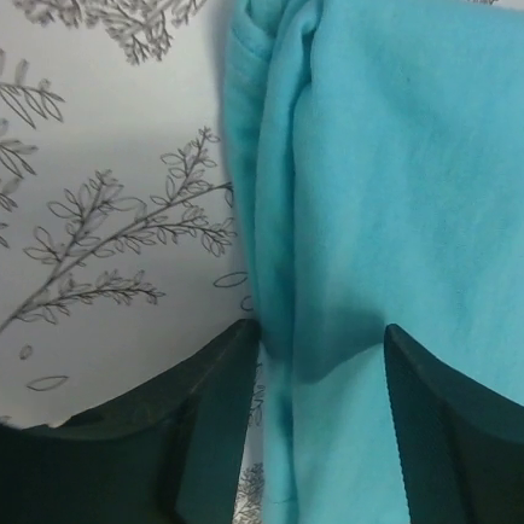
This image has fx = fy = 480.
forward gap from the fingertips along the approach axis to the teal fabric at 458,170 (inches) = 1.4
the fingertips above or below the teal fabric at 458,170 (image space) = below
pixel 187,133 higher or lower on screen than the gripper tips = higher
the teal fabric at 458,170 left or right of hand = right
